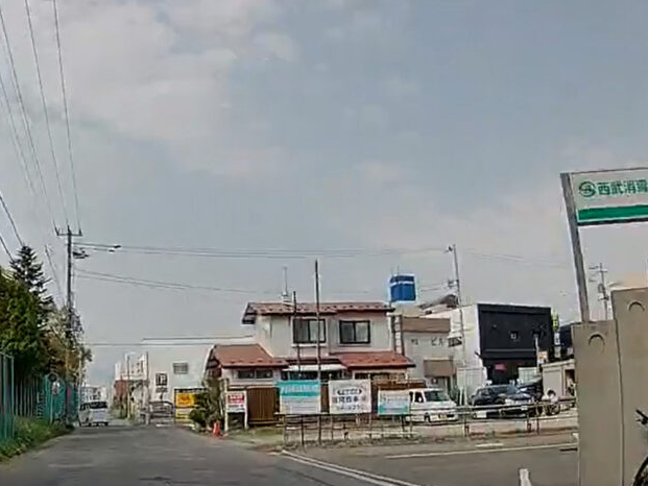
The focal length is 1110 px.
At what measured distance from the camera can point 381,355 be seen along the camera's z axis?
220 ft

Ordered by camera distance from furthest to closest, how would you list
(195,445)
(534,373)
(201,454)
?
(534,373) → (195,445) → (201,454)

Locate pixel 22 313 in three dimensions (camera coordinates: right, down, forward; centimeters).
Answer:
(-1310, 306, 4756)

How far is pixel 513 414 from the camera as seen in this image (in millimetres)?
46286

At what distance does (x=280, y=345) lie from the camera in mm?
65604

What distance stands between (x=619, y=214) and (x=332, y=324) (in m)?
49.8

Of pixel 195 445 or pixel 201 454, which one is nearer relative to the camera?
pixel 201 454

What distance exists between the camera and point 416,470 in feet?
74.3

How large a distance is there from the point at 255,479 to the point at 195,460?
708cm

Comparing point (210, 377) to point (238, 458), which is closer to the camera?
point (238, 458)

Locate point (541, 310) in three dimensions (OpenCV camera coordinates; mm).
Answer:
(15438, 4809, 80505)

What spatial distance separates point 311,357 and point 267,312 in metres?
3.70

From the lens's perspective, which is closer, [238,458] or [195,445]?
[238,458]

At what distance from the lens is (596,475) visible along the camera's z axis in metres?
13.5

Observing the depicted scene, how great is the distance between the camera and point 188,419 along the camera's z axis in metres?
71.6

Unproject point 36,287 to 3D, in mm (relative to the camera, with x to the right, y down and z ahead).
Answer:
(-19721, 3036, 75054)

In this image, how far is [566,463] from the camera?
890 inches

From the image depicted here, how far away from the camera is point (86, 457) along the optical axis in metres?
29.3

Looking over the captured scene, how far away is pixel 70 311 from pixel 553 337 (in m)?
35.2

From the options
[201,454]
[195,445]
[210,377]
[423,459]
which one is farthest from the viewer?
[210,377]

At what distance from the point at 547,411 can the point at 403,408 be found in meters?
7.58

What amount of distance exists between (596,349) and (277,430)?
34750 mm

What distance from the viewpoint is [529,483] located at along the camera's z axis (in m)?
15.9
